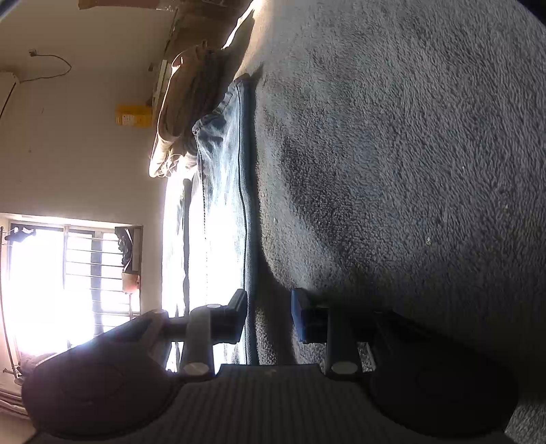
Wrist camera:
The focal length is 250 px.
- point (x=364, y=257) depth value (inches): 4.2
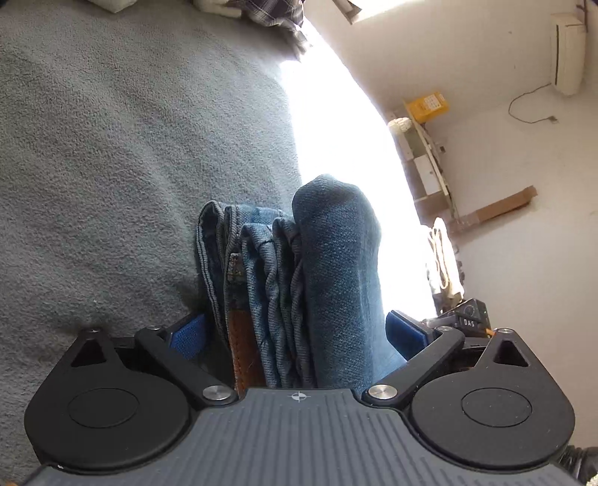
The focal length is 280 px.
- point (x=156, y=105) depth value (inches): 5.4
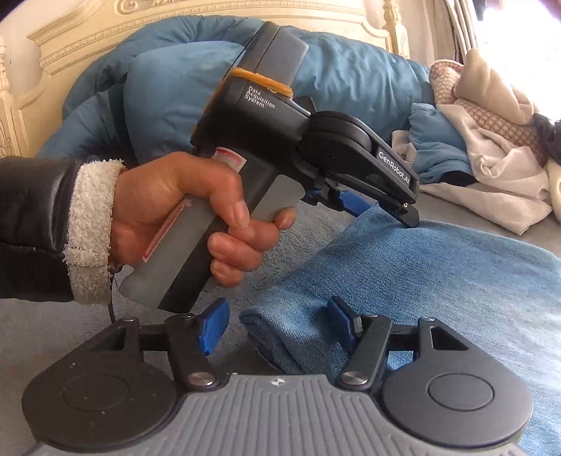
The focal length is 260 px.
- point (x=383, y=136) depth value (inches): 18.0
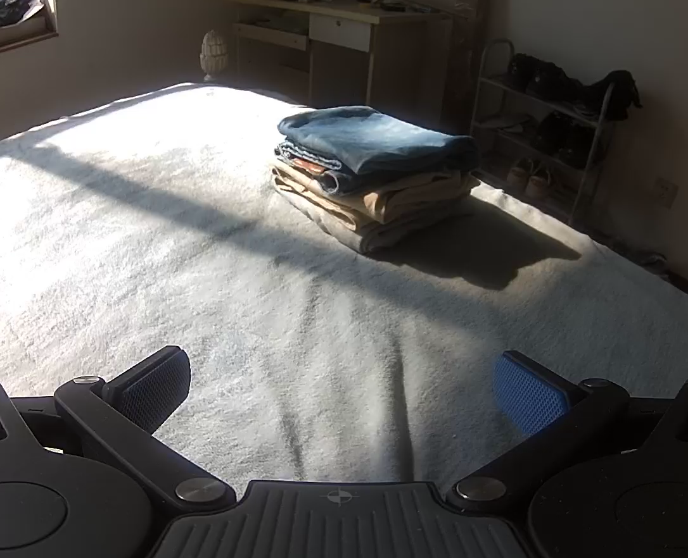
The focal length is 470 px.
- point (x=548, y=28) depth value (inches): 50.4
